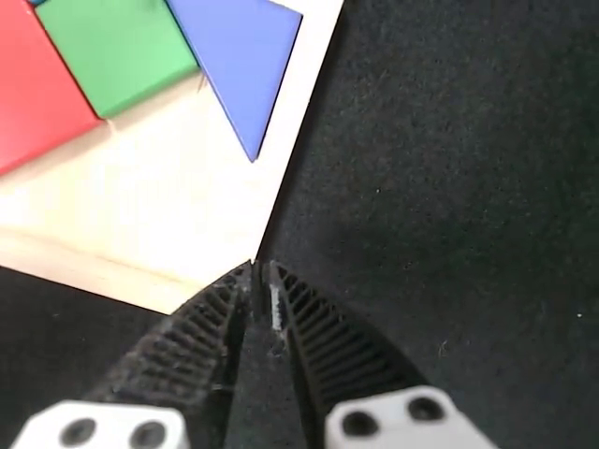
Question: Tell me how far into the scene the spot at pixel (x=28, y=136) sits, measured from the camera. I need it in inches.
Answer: approx. 5.5 in

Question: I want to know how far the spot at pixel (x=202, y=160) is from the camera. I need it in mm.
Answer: approx. 150 mm

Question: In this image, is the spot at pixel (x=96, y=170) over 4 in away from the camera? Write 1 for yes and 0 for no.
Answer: 1

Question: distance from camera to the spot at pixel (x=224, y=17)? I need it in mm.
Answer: approx. 137 mm

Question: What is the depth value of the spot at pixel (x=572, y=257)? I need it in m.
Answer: approx. 0.166 m

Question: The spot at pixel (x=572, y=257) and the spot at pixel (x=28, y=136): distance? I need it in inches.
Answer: approx. 7.9 in

